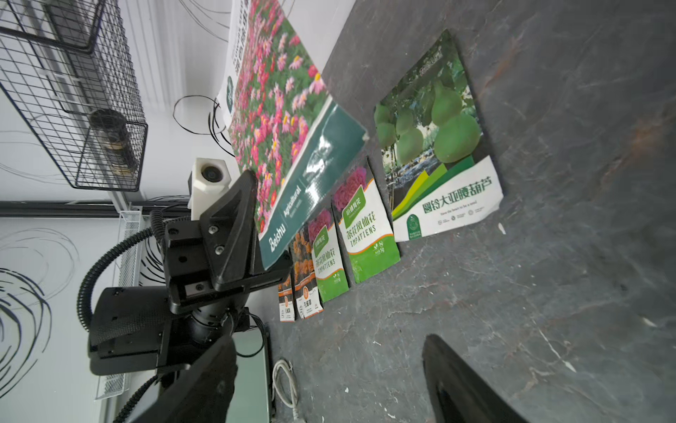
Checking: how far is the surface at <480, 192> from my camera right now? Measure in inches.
8

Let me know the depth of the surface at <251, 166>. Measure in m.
0.18

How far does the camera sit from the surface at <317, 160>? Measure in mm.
110

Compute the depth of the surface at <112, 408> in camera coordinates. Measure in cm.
59

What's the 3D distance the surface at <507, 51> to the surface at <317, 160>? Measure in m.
0.19

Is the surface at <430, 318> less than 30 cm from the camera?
yes

